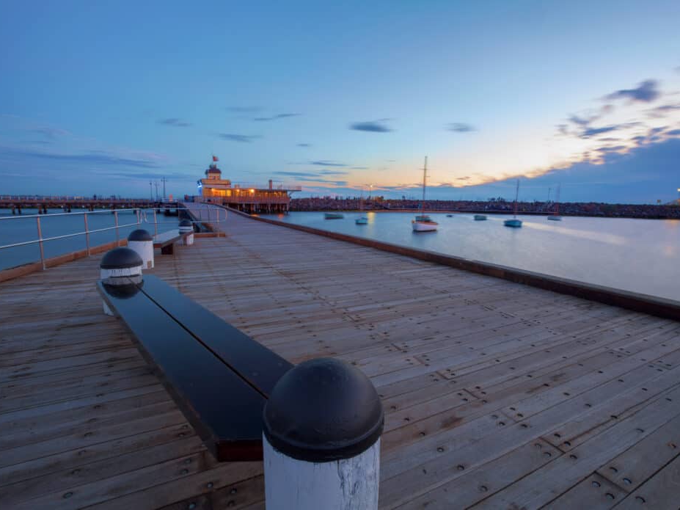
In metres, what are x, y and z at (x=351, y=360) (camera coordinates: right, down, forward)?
(0.11, 0.93, 2.95)

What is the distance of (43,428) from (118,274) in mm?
1971

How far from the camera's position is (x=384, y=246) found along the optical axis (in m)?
8.84

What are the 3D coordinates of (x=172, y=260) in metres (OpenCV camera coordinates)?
(-3.57, 0.11, 7.30)

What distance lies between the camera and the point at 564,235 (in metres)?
61.6

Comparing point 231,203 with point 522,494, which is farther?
point 231,203

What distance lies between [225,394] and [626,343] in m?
3.78

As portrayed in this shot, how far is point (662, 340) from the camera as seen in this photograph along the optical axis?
132 inches

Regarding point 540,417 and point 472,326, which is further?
point 472,326

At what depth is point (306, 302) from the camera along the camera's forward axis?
179 inches

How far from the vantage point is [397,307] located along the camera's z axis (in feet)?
14.3

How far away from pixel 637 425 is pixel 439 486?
1.46 meters

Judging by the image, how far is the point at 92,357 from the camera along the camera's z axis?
296cm

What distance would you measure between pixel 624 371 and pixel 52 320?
18.4 feet

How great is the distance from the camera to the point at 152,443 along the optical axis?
194cm

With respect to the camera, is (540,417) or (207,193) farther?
(207,193)

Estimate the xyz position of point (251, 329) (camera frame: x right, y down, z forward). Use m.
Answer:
(-0.93, 0.79, 3.59)

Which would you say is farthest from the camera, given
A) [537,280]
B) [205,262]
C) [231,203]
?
[231,203]

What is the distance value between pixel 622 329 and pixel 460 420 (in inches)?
108

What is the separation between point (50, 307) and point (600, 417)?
563cm

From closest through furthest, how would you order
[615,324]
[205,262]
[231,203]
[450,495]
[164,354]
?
[450,495] → [164,354] → [615,324] → [205,262] → [231,203]

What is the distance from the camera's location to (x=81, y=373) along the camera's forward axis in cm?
269

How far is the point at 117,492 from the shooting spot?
5.29 feet
